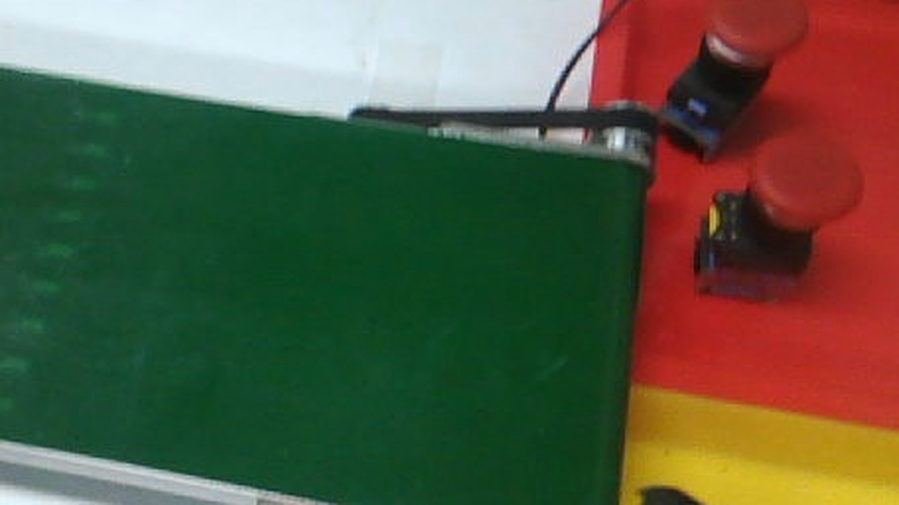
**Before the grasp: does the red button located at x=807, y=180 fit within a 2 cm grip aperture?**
No.

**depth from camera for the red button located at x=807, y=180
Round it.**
34 cm.

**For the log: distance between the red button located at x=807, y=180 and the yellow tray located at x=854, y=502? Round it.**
12 cm.

